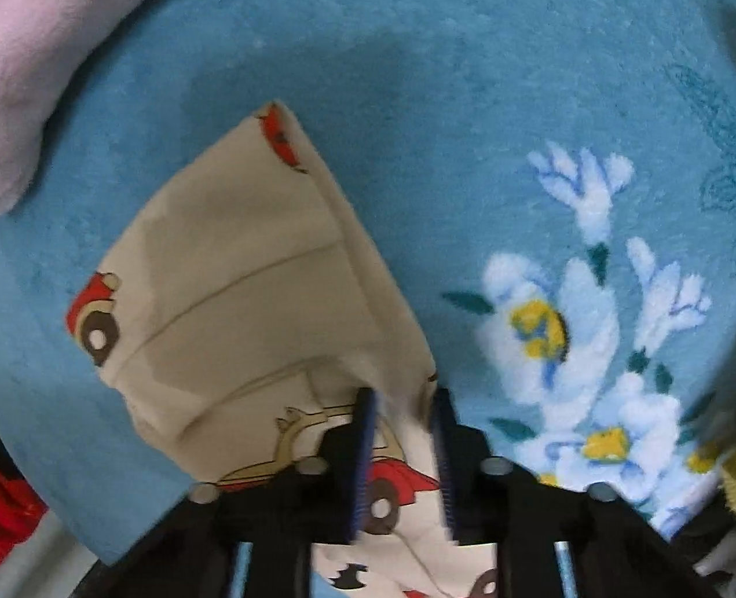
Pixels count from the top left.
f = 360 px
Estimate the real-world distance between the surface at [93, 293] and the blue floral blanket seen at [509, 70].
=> about 170mm
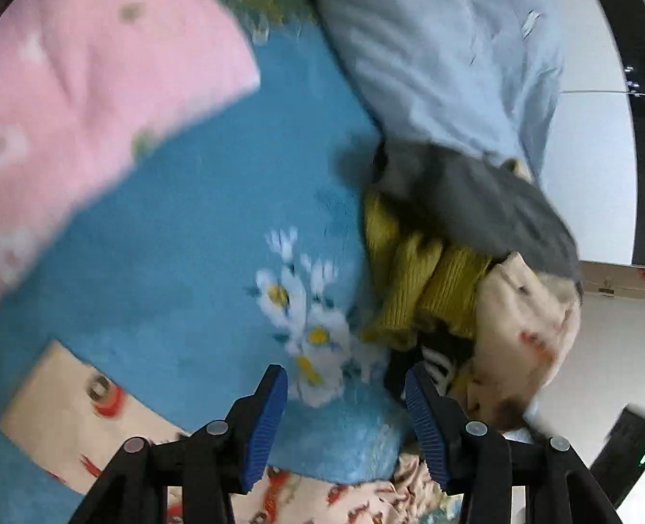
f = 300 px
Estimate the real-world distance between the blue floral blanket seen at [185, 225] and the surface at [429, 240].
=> about 266mm
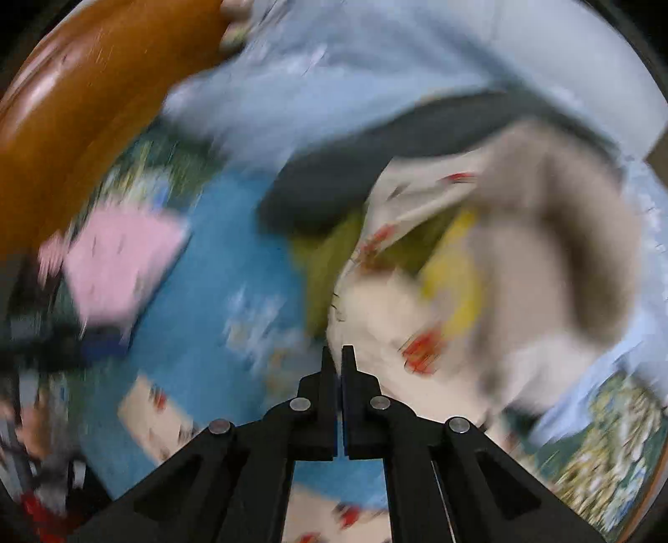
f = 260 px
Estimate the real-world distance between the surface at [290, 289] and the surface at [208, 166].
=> about 321mm
